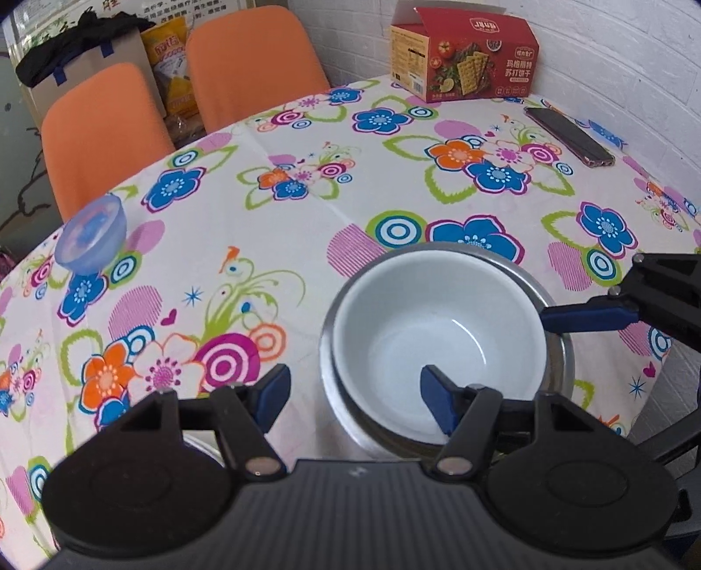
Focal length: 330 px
Operator: For this image, is point <326, 446> less than 30 cm away from the camera?
Robot: Yes.
Operator: Estimate the distance from the camera to point <347, 454>.
Robot: Around 17.6 cm.
Operator: How far from the camera would you say point <551, 111> is?
Robot: Around 41.1 cm.
